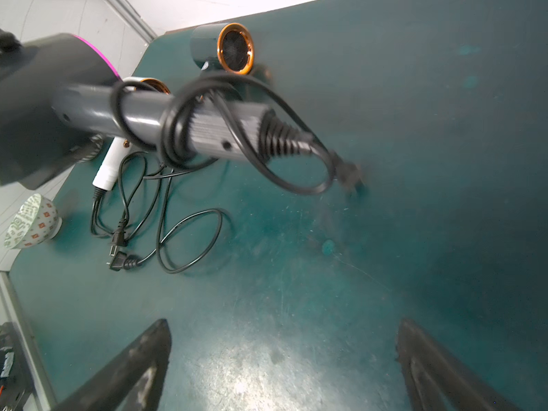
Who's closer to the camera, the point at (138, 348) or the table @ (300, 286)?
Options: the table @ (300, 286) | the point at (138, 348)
the point at (138, 348)
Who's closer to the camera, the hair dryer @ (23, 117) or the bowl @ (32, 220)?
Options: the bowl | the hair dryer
the hair dryer
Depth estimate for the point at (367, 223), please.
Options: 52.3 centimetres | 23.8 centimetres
23.8 centimetres
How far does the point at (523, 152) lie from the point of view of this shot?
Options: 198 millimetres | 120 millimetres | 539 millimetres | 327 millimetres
198 millimetres
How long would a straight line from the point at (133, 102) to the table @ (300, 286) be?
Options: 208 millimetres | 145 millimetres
208 millimetres
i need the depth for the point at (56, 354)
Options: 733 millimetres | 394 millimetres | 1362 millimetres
394 millimetres
